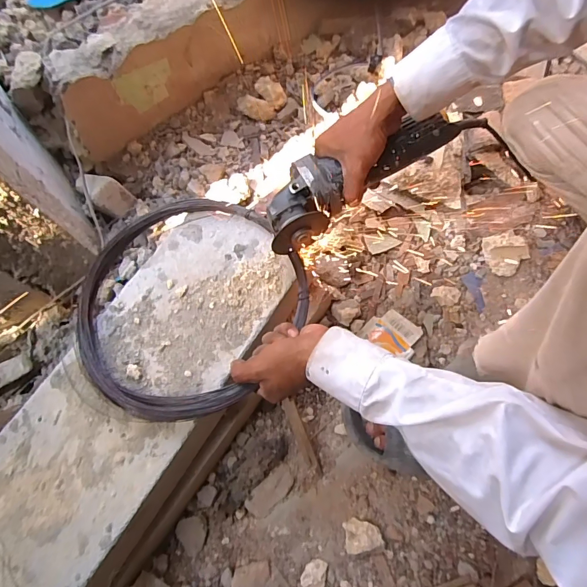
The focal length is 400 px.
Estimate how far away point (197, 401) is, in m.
0.492
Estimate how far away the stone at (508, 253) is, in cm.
65.3
